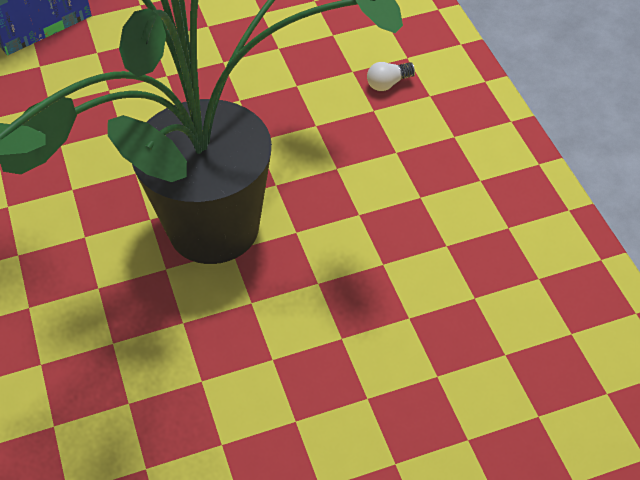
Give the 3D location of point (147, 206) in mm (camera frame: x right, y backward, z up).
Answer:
(-123, -746, 24)

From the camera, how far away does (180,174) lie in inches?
23.80

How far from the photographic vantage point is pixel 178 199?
0.642m

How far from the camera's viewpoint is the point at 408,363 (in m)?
0.661

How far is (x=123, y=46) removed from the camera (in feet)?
1.566

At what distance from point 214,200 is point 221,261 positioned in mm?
79

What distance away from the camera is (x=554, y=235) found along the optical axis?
722mm

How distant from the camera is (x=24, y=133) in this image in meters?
0.501

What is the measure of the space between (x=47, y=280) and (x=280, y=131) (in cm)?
20.7

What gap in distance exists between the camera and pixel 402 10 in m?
0.874

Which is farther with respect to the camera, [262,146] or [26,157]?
[262,146]

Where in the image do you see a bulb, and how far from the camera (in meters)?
(388, 74), 0.799 meters

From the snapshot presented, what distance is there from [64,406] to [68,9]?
36.3 centimetres

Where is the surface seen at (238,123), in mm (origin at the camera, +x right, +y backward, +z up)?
(-53, -682, 76)

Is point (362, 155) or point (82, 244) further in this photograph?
point (362, 155)

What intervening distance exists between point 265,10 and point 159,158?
0.418ft

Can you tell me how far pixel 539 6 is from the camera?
71.29 inches
